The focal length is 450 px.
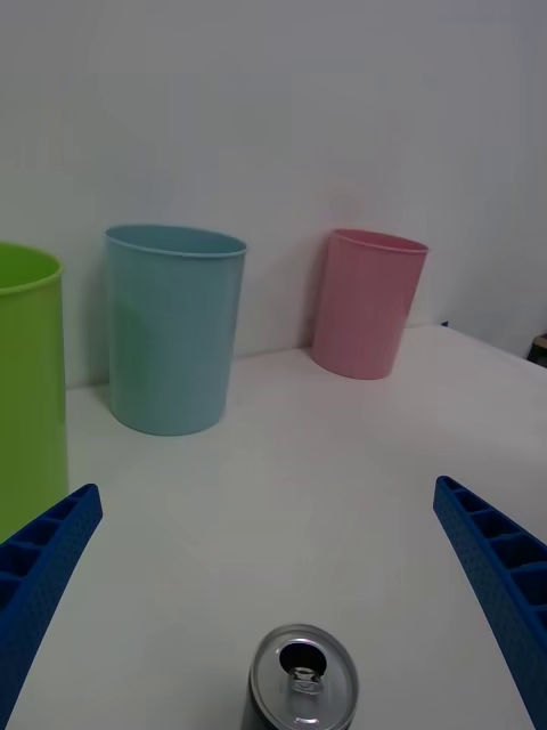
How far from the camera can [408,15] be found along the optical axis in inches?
26.62

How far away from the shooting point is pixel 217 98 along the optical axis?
22.22 inches

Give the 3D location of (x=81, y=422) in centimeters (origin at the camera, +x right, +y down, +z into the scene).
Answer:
(-23.4, 6.8, 54.9)

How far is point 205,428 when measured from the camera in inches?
22.35

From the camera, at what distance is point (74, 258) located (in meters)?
0.544

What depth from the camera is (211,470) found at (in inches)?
19.65

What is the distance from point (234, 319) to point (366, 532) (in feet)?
0.910

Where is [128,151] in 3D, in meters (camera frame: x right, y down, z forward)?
(-0.171, -0.257, 0.528)

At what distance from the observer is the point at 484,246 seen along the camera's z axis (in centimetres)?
107.9

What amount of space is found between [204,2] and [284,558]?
60.9cm

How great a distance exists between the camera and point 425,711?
0.299 metres

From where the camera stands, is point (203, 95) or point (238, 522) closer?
point (238, 522)

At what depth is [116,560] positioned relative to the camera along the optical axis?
376 mm

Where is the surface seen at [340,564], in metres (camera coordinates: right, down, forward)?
(0.062, 0.177, 0.402)

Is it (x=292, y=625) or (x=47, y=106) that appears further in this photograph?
(x=47, y=106)

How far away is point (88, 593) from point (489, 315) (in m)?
1.213

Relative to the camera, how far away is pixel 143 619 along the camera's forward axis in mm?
331

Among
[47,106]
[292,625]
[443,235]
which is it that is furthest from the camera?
[443,235]

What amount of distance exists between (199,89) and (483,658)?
65.2 centimetres

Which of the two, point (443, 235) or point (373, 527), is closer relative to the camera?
point (373, 527)

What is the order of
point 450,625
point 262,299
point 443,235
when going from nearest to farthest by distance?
point 450,625, point 262,299, point 443,235

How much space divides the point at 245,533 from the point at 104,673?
6.33 inches

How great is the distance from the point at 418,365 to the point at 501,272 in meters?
0.528
